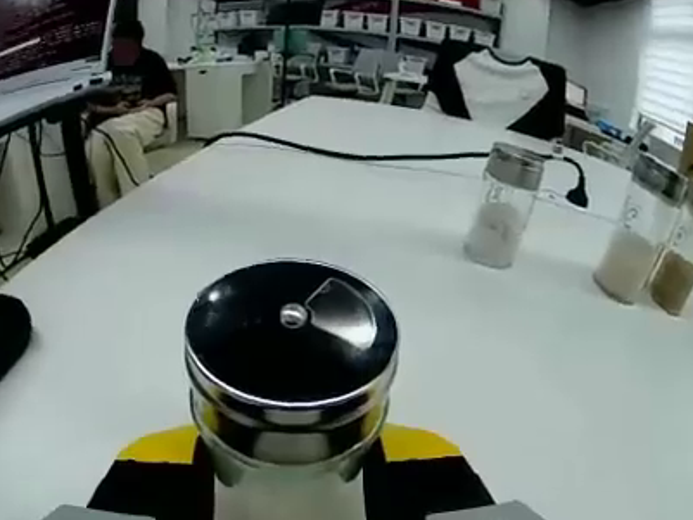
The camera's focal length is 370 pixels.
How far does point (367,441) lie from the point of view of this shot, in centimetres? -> It's 7.6 centimetres away.
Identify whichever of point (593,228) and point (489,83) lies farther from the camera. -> Point (489,83) is further.
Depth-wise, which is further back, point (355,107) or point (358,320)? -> Farther: point (355,107)
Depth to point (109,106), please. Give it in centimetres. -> 153.6 centimetres from the camera.
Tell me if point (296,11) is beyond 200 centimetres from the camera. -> yep
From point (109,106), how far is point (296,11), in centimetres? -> 230.8 centimetres or so.
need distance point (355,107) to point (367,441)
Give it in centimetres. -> I'd say 88.0 centimetres.
